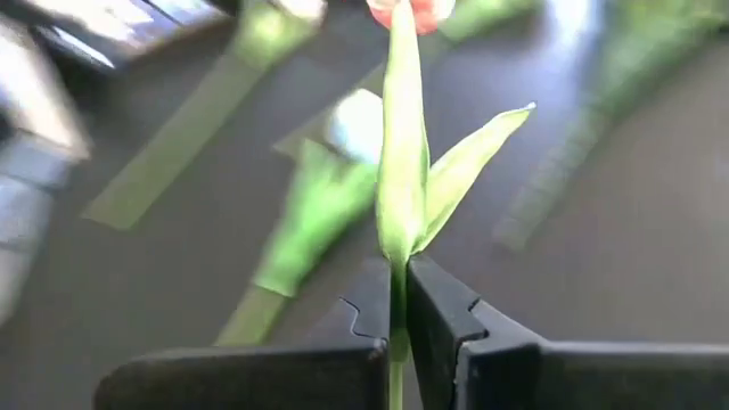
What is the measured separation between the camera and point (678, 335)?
14.1cm

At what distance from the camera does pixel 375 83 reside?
0.329m

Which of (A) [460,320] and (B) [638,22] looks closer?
(A) [460,320]

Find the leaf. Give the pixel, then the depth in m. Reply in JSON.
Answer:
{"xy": [463, 165], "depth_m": 0.123}

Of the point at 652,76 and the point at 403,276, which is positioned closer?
the point at 403,276

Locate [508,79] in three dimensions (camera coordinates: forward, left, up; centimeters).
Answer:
(27.9, -10.4, 9.6)

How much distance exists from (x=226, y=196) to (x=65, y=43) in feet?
1.044

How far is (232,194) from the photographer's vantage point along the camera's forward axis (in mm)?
283

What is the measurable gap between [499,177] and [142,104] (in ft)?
1.503

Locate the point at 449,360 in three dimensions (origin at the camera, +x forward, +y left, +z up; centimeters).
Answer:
(6.4, -1.4, -2.7)

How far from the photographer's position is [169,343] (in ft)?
0.678

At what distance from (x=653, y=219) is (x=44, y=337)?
14.18 inches

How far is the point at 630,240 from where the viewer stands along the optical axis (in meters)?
0.171

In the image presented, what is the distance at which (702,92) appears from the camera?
21.7cm

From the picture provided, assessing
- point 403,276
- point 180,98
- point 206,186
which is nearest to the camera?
point 403,276

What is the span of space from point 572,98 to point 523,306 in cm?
15.7

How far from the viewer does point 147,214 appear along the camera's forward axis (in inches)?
11.75

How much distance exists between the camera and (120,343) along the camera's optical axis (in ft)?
0.710
